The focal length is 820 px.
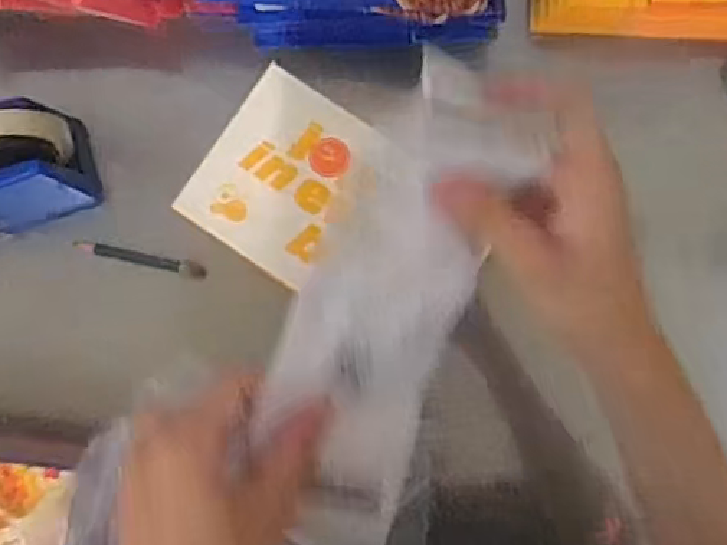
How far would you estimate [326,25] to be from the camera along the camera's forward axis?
52.4 centimetres

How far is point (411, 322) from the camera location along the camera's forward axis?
38.1 cm

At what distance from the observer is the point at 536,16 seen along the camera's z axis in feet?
1.80

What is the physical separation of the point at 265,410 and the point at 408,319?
0.07 meters

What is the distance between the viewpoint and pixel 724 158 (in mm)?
563

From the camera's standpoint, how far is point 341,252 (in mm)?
364

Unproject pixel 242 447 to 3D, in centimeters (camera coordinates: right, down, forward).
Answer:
(-5.0, 7.1, 35.1)

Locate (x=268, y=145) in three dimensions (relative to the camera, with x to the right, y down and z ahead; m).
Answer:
(-0.058, -0.078, 0.492)

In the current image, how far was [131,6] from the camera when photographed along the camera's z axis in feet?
1.67

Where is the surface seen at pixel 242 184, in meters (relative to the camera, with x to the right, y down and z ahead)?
(-0.073, -0.054, 0.490)

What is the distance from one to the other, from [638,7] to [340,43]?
0.644 ft

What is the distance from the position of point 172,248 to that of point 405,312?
288 mm

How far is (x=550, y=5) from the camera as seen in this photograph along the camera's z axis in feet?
1.76

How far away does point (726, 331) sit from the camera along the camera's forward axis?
0.56 metres

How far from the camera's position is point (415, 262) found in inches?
14.63
